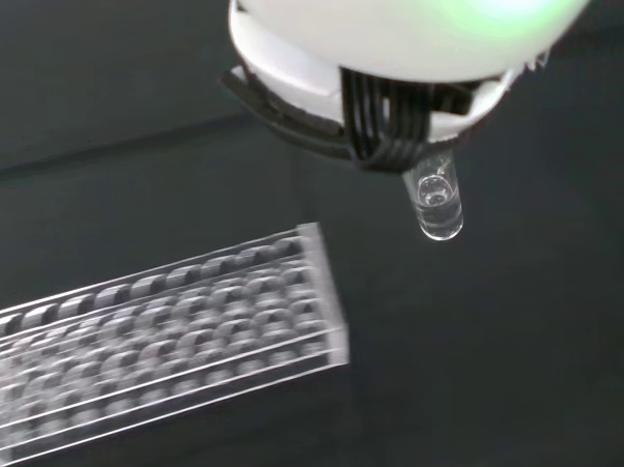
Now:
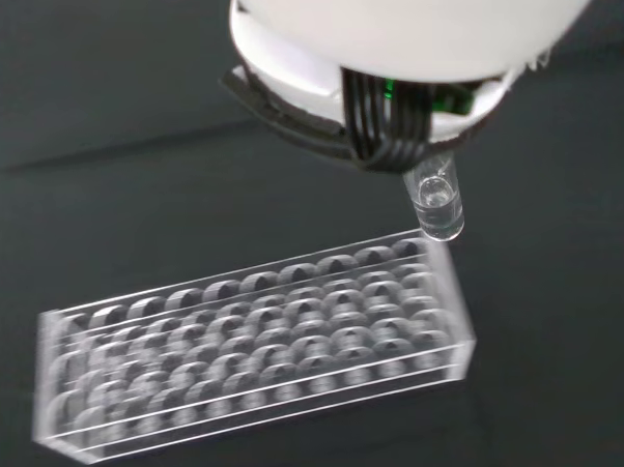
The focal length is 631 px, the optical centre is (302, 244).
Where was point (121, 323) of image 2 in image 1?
[22, 332]
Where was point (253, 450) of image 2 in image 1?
[151, 441]
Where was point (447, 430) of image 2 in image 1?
[328, 407]
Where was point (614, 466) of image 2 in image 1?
[471, 428]
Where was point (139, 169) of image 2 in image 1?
[38, 184]
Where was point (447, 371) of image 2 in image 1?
[329, 356]
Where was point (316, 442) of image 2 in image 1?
[210, 429]
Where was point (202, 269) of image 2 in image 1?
[101, 277]
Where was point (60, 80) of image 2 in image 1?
out of view
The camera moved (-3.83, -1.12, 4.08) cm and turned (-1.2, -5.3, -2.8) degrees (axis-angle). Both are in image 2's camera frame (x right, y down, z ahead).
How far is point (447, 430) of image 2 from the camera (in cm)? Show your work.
In image 1: (328, 407)
Lens distortion: small
Corrected for the turn = (328, 407) rotated by (1.2, 5.3, 2.8) degrees = (379, 397)
Parallax in x = 379 - 447 = -68 px
Pixels from centre = 379 - 302 = 77 px
Depth = (focal length * move right - pixels from centre * move ahead) / parallax = (631 * (-3.83) - 77 * 4.08) / (-68) = (-2416.73 - 314.16) / (-68) = -2730.89 / (-68) = 40.2 cm
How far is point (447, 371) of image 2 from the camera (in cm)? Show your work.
In image 1: (329, 356)
Lens distortion: small
Corrected for the turn = (329, 356) rotated by (1.2, 5.3, 2.8) degrees = (382, 346)
Parallax in x = 382 - 447 = -65 px
Pixels from centre = 382 - 302 = 80 px
Depth = (focal length * move right - pixels from centre * move ahead) / parallax = (631 * (-3.83) - 80 * 4.08) / (-65) = (-2416.73 - 326.4) / (-65) = -2743.13 / (-65) = 42.2 cm
